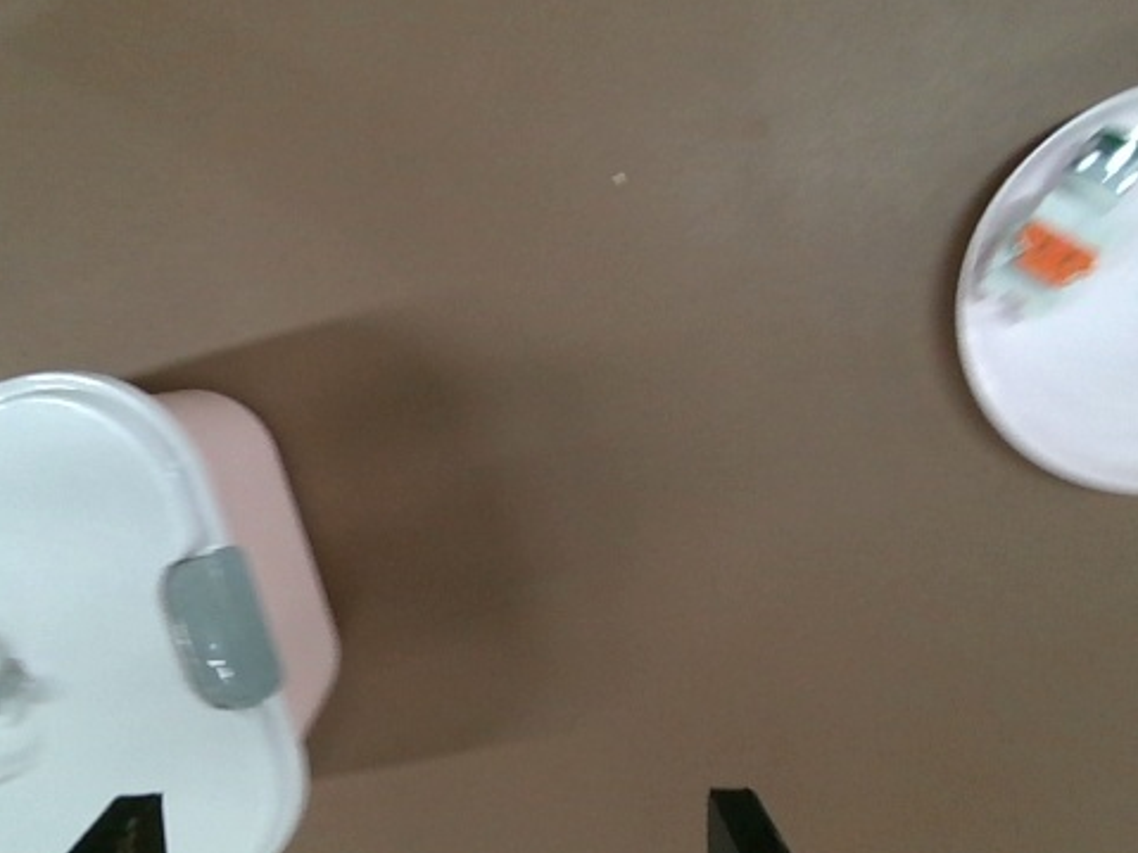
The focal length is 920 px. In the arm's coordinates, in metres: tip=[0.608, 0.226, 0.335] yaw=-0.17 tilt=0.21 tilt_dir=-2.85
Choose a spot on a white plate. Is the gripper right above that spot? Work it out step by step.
White plate: at (1117, 388)
Where the gripper would land: (592, 453)
Offset right in the image ≈ 0.254 m
Offset up in the image ≈ 0.037 m
Image right, in the arm's axes = (cos(yaw), sin(yaw)) = (cos(-0.17), sin(-0.17)) = (0.986, -0.169)
Image up, in the arm's axes = (-sin(yaw), cos(yaw)) = (0.169, 0.986)
Move = offset right × image right + offset up × image up = 0.254 × (0.986, -0.169) + 0.037 × (0.169, 0.986) = (0.257, -0.006) m
Target = tip + move = (0.608, 0.226) + (0.257, -0.006) = (0.865, 0.220) m
Distance to move = √(0.257² + (-0.006)²) = 0.257 m
Lined up (within 0.02 m)? 0.257 ≥ 0.02, so no
